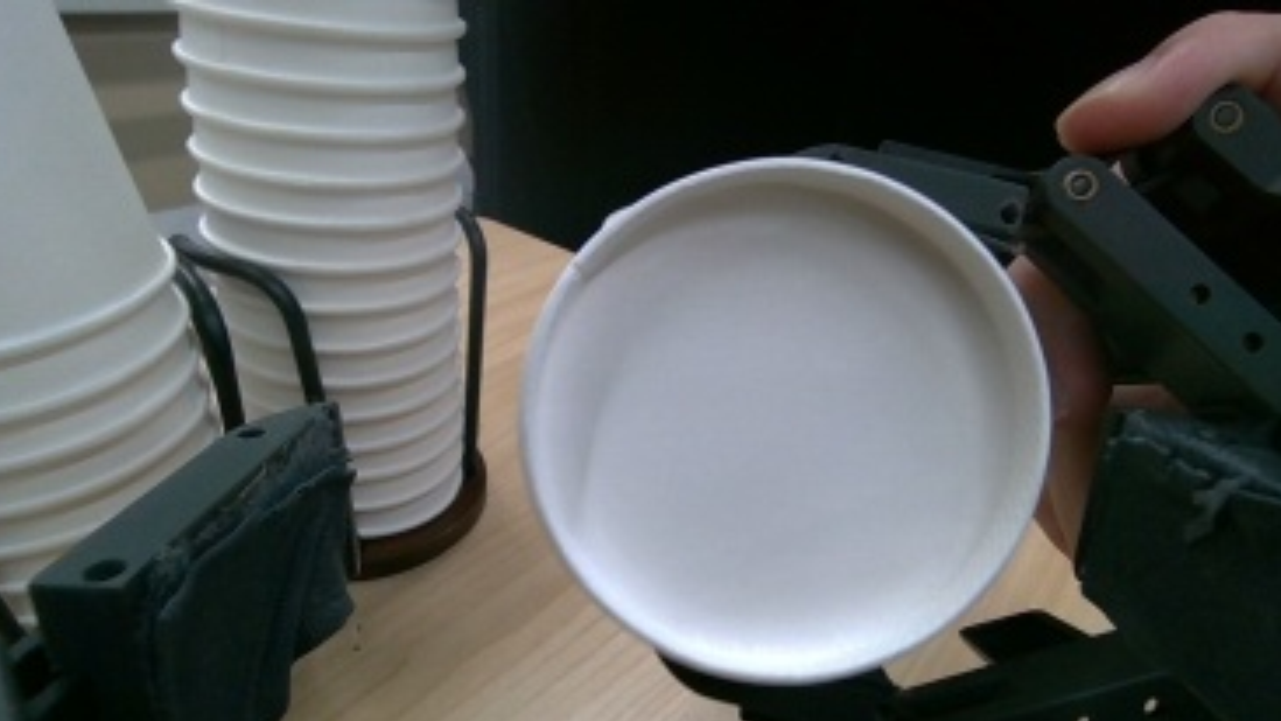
I'd like to know the width of the white paper cup at [789, 393]. In millimetres, please. Leave out the unit.
68
Tell me the distance between the camera and the white paper cup at [789, 393]. In millimetres, please. Leave out the unit.
105
